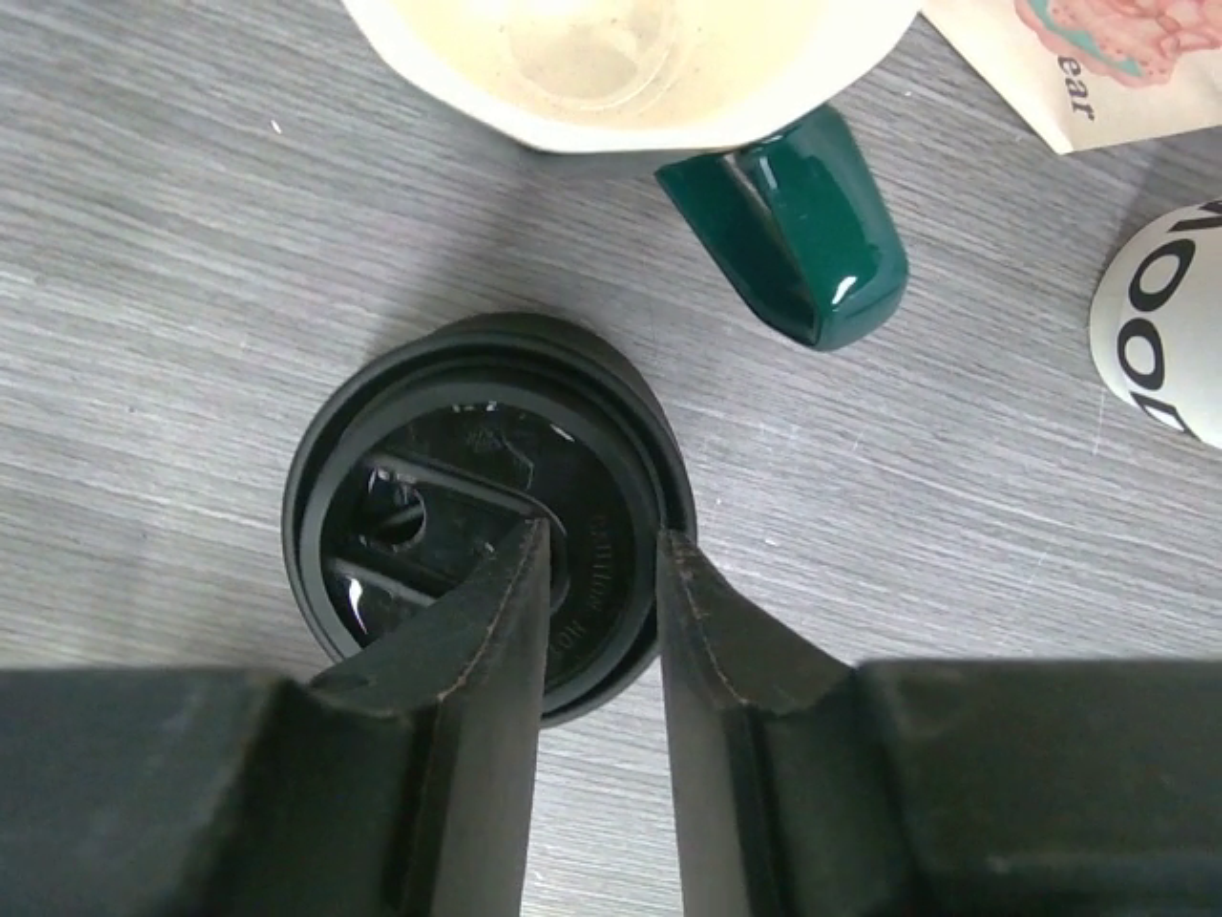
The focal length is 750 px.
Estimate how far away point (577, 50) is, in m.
0.18
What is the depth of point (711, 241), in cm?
15.4
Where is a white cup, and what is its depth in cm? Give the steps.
Position in the image: (1156, 314)
Edges: (1156, 220), (1156, 419)
Apparent size = 419 - 220 = 199 px
True size ≈ 5.4 cm
Depth = focal length · true size / apparent size = 750 · 5.4 / 199 = 20.4 cm
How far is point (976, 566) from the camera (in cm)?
23.6
